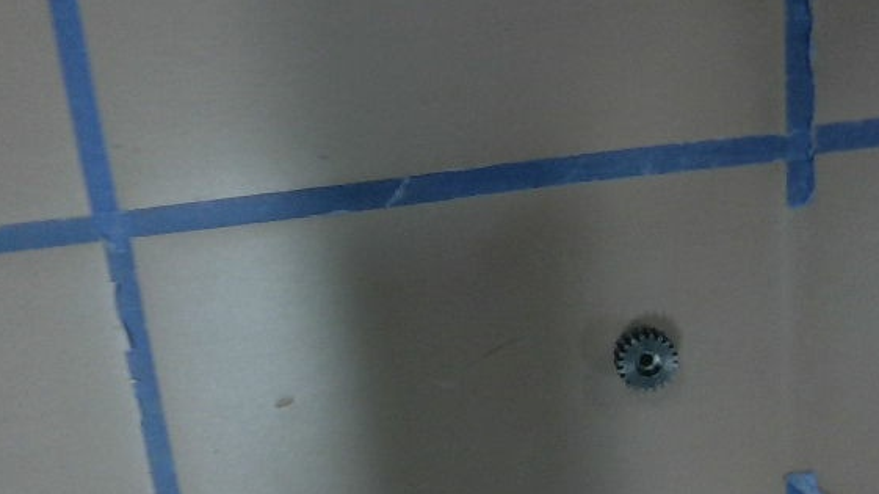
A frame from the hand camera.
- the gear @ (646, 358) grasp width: 2.4 centimetres
